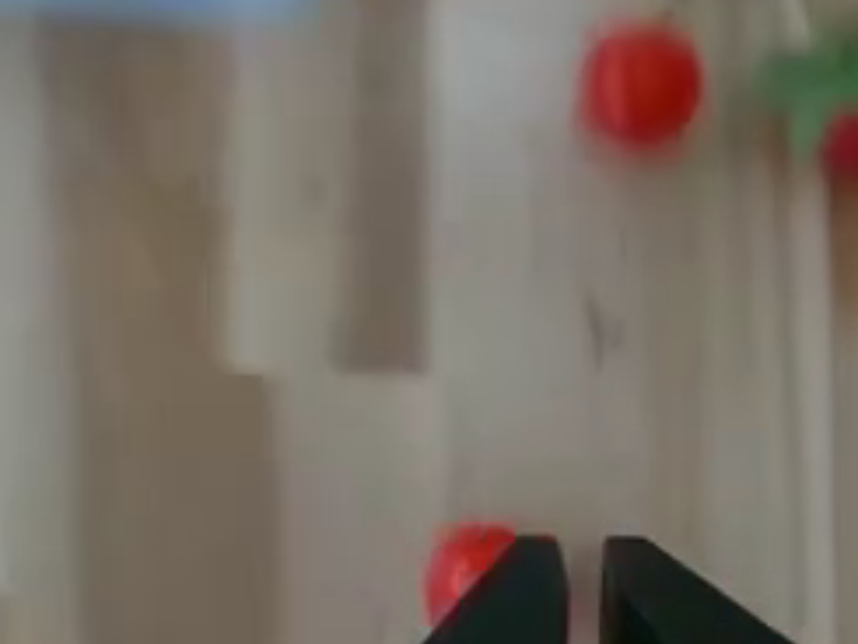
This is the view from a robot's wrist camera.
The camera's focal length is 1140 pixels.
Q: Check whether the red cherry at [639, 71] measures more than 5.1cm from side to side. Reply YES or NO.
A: NO.
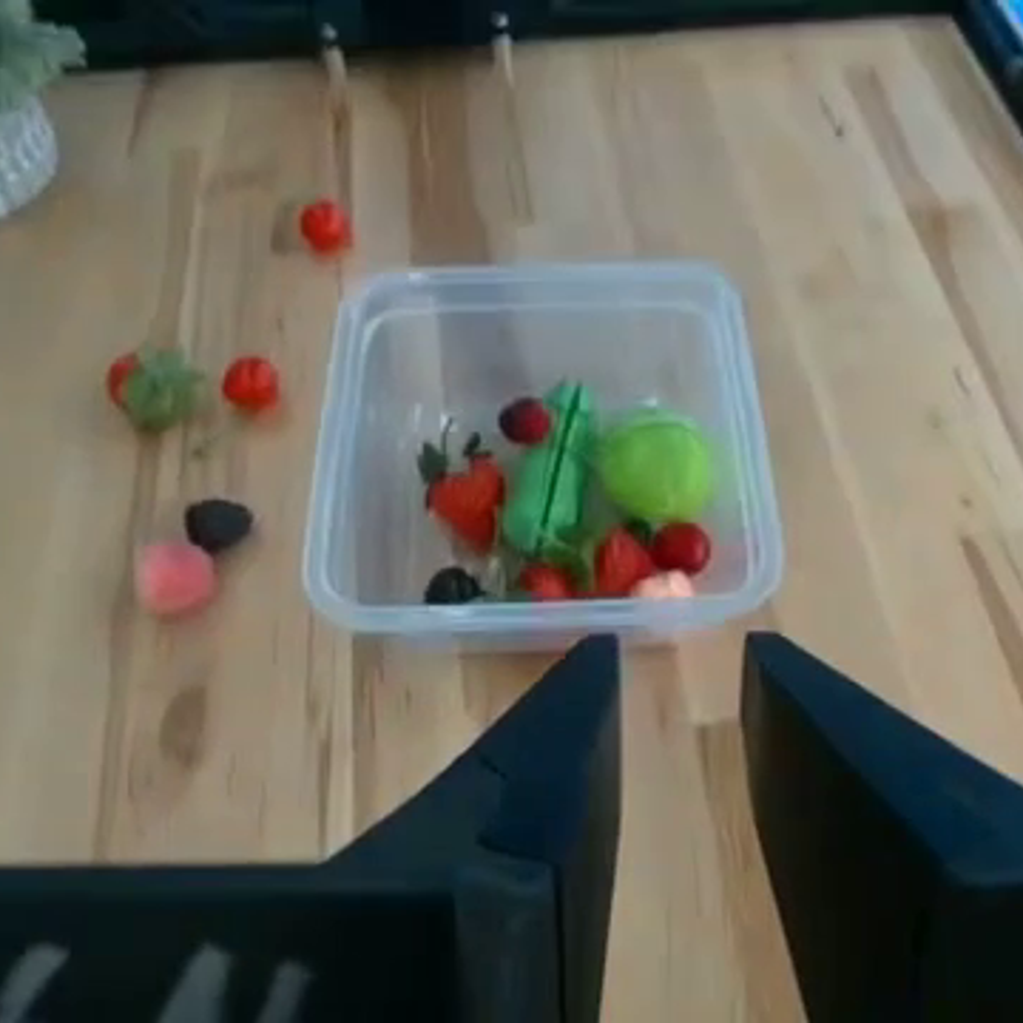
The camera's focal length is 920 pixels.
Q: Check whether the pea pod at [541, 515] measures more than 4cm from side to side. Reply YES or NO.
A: NO.
